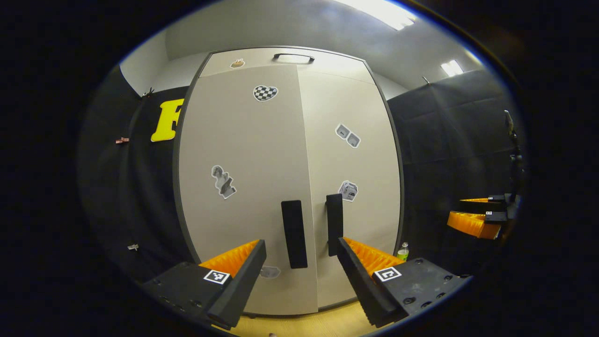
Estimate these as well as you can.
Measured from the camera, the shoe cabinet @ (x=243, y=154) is 23.9 centimeters away.
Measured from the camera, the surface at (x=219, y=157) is 23.5 centimeters away.
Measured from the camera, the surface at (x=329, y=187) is 29.3 centimeters away.
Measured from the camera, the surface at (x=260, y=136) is 24.4 centimeters away.
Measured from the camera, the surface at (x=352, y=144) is 31.2 centimeters away.
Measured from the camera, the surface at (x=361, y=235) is 30.0 centimeters away.
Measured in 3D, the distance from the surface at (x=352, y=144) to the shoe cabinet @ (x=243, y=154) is 22.7 centimeters.
